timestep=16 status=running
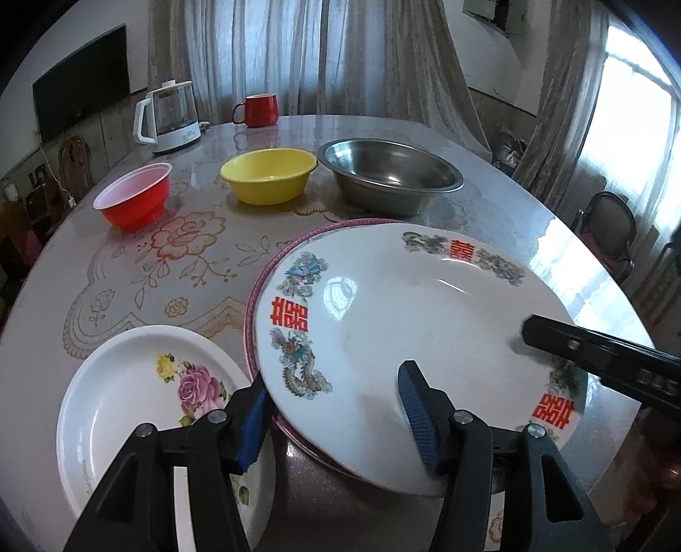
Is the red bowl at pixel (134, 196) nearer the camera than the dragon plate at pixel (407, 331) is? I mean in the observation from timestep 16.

No

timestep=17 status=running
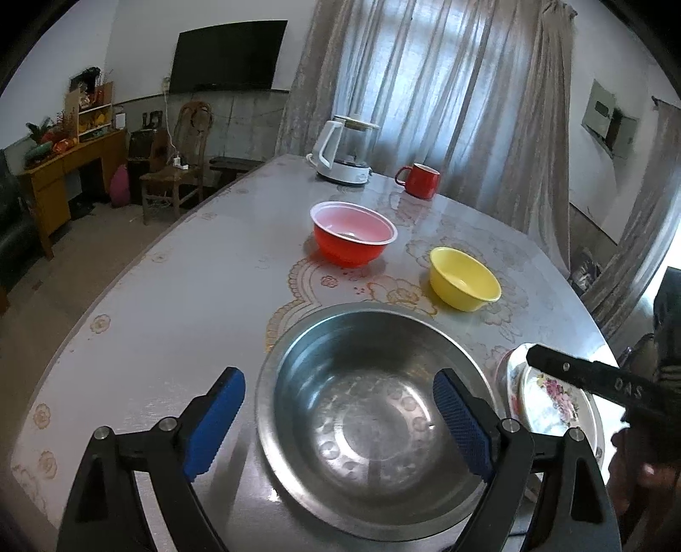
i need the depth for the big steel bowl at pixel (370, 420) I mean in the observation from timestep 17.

190 millimetres

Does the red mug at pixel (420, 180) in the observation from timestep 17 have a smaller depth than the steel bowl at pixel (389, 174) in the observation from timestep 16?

No

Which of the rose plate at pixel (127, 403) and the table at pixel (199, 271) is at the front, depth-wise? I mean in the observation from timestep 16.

The rose plate

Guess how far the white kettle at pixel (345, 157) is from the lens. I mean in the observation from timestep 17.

563 millimetres

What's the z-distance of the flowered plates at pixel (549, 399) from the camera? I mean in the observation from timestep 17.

218 millimetres

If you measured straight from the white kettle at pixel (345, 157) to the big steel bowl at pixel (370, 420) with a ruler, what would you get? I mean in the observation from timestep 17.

569 millimetres

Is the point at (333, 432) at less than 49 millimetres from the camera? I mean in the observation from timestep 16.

No

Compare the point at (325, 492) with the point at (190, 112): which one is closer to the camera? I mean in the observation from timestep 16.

The point at (325, 492)

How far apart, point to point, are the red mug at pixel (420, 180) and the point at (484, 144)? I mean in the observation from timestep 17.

1308 millimetres

